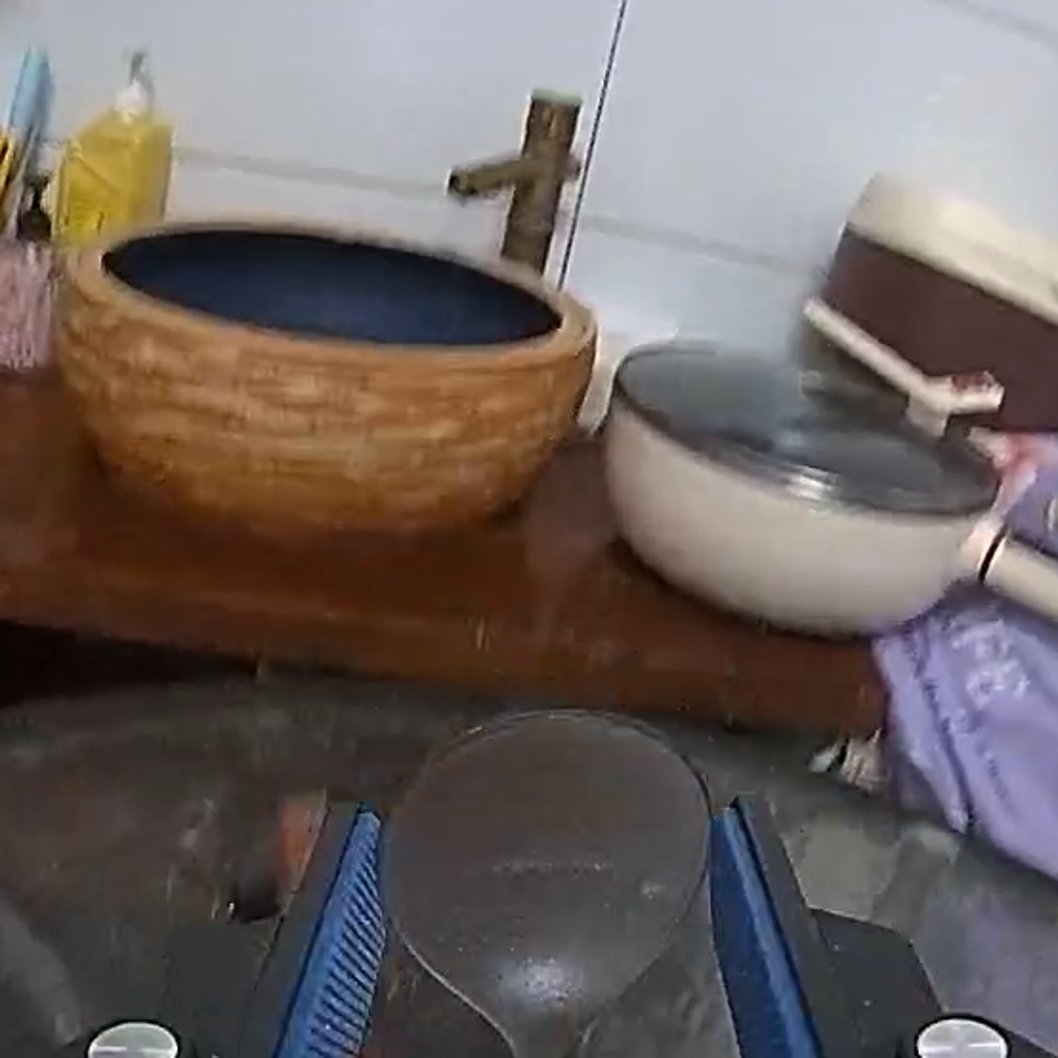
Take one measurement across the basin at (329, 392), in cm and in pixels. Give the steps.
Physical span ≈ 35.4 cm
Edges: (50, 364), (579, 409)
Apparent span = √((579 − 50)² + (409 − 364)²) = 531 px
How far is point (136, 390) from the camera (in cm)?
67.5
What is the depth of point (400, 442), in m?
0.688
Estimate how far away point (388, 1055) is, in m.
0.396
